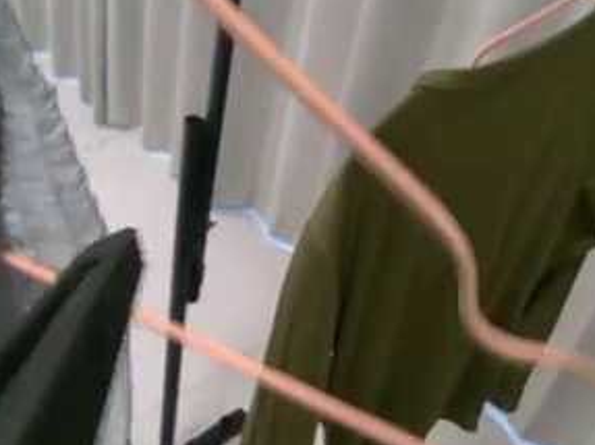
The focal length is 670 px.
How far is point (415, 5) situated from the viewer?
131.8cm

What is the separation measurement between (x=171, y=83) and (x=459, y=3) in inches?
37.99

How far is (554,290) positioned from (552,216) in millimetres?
132

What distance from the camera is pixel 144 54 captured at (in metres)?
1.99

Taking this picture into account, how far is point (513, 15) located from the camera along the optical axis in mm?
1180

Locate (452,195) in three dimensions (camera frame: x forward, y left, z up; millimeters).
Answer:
(563, -131, 23)

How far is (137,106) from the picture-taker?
7.035ft

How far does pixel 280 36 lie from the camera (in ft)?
5.35

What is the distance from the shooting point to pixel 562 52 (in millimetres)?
541

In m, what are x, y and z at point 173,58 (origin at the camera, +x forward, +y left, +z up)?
(1.908, 0.344, 0.453)

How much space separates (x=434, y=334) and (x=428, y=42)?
838 mm

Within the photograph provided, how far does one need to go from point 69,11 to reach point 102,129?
15.32 inches

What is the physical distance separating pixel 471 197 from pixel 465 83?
11.4cm

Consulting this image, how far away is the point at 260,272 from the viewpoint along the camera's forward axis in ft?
5.93

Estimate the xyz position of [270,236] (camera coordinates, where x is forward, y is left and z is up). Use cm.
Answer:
(193.1, 7.7, -4.3)

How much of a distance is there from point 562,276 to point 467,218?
0.790 feet

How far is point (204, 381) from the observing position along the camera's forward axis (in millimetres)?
1474

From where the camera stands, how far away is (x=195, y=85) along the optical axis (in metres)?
1.86
